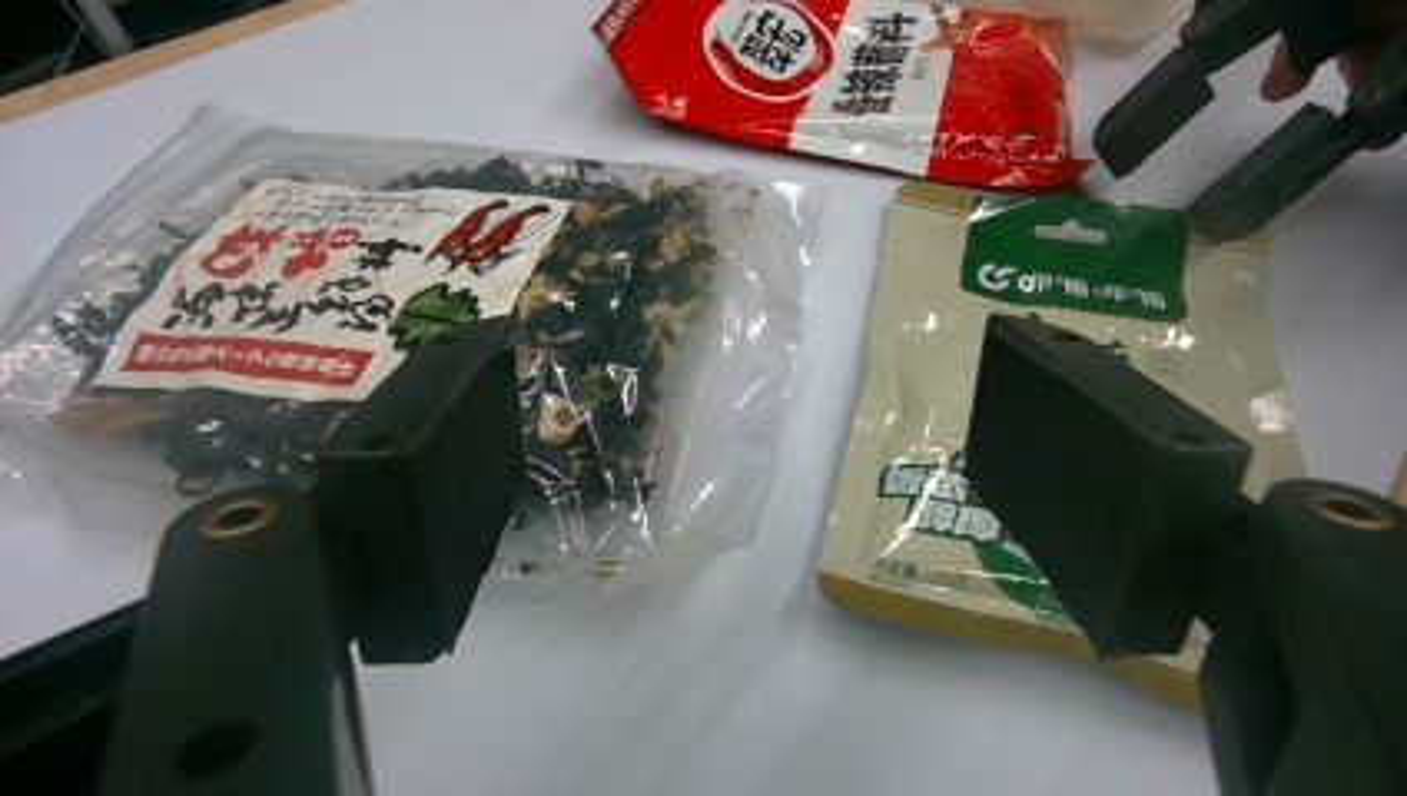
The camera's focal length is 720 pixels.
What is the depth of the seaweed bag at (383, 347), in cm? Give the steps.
Actual span ≈ 24.7 cm
Endpoints: (22, 301), (782, 398)
Apparent span = √((782 − 22)² + (398 − 301)²) = 766 px
Distance = focal length × actual span ÷ apparent span = 720 × 24.7 ÷ 766 = 23.2 cm
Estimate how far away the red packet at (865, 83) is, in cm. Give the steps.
Actual span ≈ 19.3 cm
Endpoints: (609, 51), (1063, 108)
Apparent span = √((1063 − 609)² + (108 − 51)²) = 458 px
Distance = focal length × actual span ÷ apparent span = 720 × 19.3 ÷ 458 = 30.3 cm
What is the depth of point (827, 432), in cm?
21.8
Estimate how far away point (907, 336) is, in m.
0.241
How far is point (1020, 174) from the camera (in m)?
0.286
